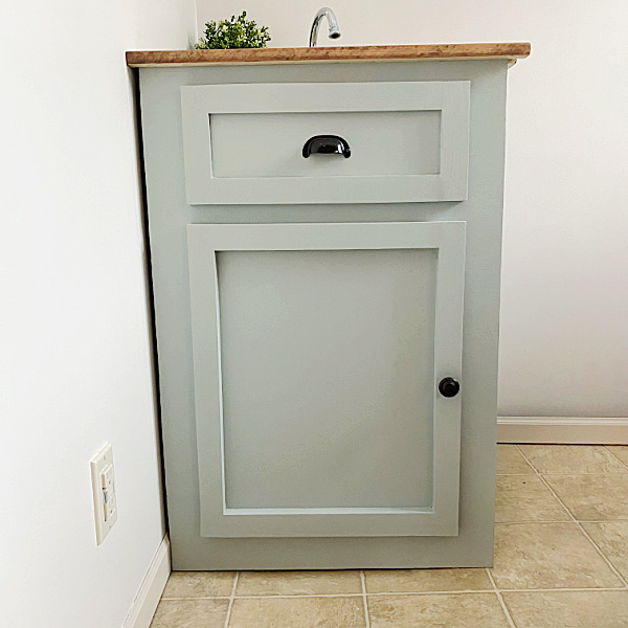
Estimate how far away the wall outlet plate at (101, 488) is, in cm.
98.8
